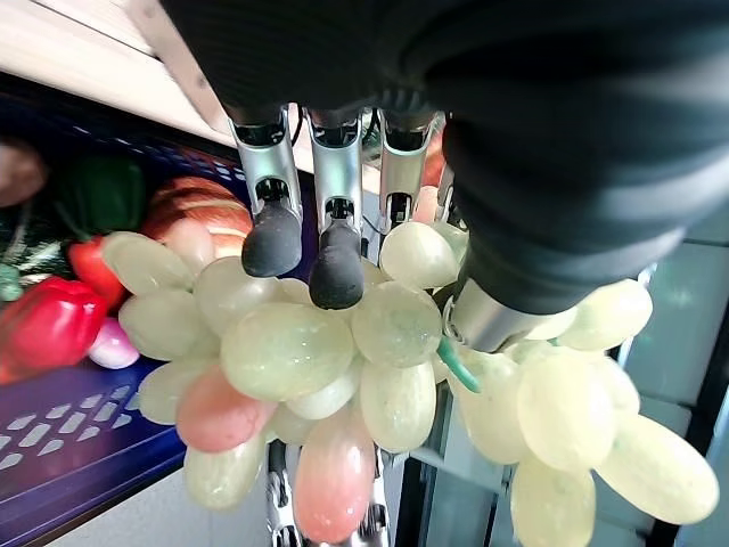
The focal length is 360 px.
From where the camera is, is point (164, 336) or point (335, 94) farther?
point (164, 336)

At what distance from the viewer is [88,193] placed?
1.064 ft

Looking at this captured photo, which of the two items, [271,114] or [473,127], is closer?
[473,127]

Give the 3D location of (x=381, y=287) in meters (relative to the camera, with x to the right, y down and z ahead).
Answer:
(0.003, -0.002, 0.103)

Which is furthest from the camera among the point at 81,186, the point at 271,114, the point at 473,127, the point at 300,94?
the point at 81,186

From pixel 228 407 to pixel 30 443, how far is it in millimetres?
306

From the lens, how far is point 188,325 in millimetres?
129

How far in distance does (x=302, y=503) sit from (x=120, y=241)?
0.416 ft

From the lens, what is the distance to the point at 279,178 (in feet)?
0.406

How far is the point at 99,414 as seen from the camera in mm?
340

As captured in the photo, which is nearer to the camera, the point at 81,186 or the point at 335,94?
the point at 335,94

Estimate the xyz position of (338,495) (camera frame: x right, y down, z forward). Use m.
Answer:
(-0.010, 0.060, 0.108)

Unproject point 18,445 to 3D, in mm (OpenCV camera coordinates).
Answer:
(-279, 119, 283)

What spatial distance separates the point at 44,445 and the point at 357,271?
1.140 ft

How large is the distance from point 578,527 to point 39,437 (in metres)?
0.388

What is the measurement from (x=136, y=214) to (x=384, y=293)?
0.364 m

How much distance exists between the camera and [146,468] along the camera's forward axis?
0.307 metres

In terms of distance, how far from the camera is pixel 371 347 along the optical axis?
0.322 ft

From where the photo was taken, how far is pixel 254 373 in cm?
9.1

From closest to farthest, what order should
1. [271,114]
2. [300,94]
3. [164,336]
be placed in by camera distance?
1. [300,94]
2. [271,114]
3. [164,336]

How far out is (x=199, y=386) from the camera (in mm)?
109

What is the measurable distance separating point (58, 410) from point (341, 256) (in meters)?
0.373

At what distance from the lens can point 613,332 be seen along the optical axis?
11.7 cm
